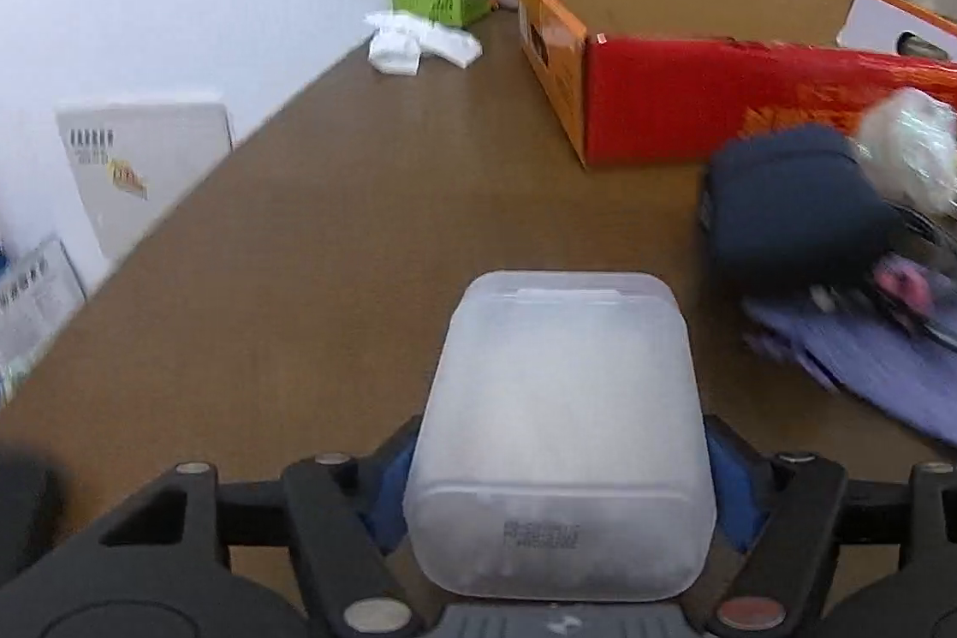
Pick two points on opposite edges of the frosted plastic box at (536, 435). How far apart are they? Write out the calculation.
Physical size ≈ 5.5 cm
Endpoints: (419, 433), (705, 439)
Apparent size = √((705 − 419)² + (439 − 433)²) = 286 px
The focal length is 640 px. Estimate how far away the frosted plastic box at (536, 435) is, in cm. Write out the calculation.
Distance = focal length × physical size ÷ apparent size = 640 × 5.5 ÷ 286 = 12.3 cm
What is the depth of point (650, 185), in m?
0.316
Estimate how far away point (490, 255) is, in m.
0.265
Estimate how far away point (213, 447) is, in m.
0.178
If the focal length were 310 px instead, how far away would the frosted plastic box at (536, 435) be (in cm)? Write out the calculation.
Distance = focal length × physical size ÷ apparent size = 310 × 5.5 ÷ 286 = 6.0 cm
